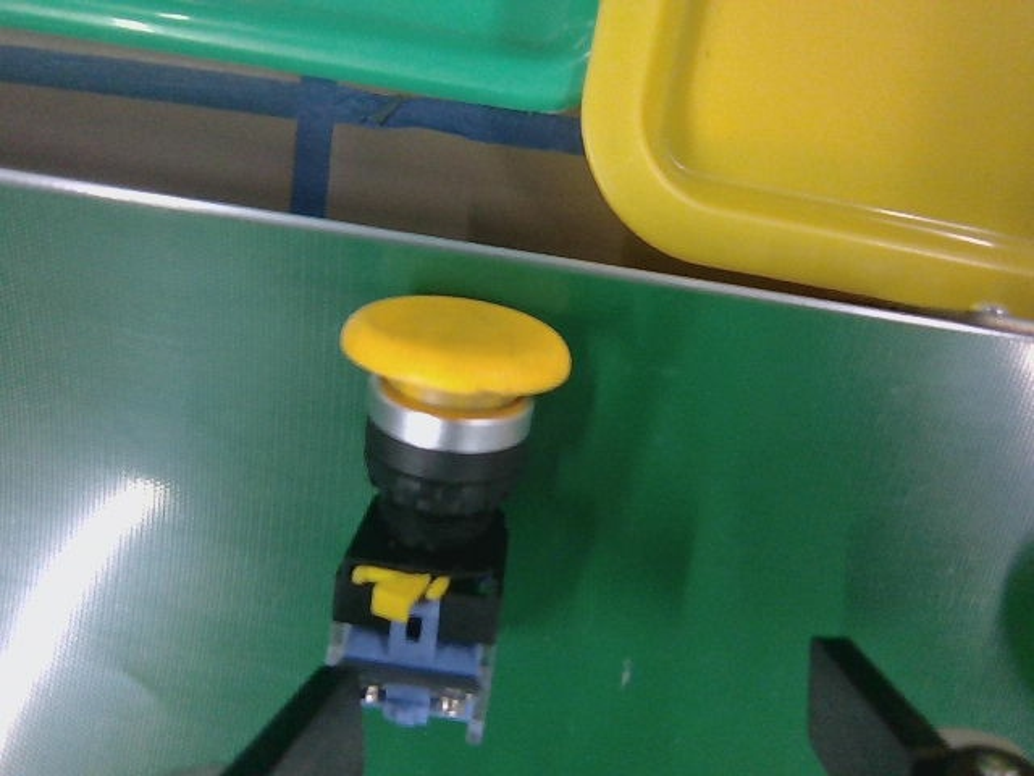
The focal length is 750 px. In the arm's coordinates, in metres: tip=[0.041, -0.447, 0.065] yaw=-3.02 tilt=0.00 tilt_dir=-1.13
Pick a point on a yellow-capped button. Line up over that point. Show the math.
Yellow-capped button: at (449, 351)
Spot straight below the gripper: (575, 658)
Error right in the image ≈ -0.022 m
Error up in the image ≈ 0.067 m
Image right, in the arm's axes = (cos(yaw), sin(yaw)) = (cos(-3.02), sin(-3.02)) = (-0.993, -0.121)
Image up, in the arm's axes = (-sin(yaw), cos(yaw)) = (0.121, -0.993)
Move = error right × image right + error up × image up = -0.022 × (-0.993, -0.121) + 0.067 × (0.121, -0.993) = (0.030, -0.064) m
Target = tip + move = (0.041, -0.447) + (0.030, -0.064) = (0.071, -0.511) m
Distance to move = √(0.030² + (-0.064)²) = 0.071 m
Lined up to begin with (within 0.02 m)? 0.071 ≥ 0.02, so no
